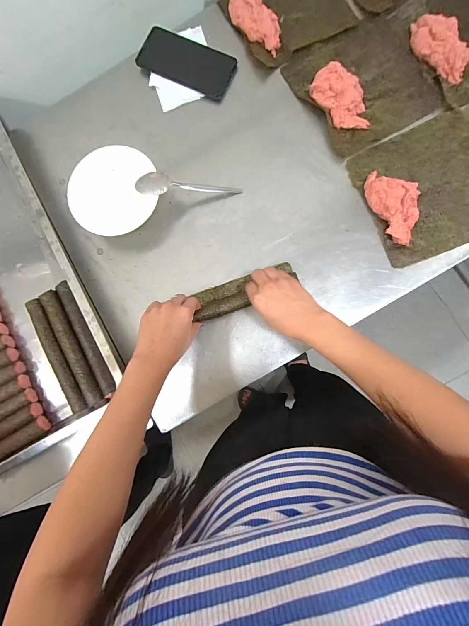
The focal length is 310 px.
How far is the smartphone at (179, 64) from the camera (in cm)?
53.8
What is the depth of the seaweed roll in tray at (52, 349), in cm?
50.2
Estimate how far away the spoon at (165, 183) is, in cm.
49.5
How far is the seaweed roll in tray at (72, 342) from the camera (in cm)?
50.1
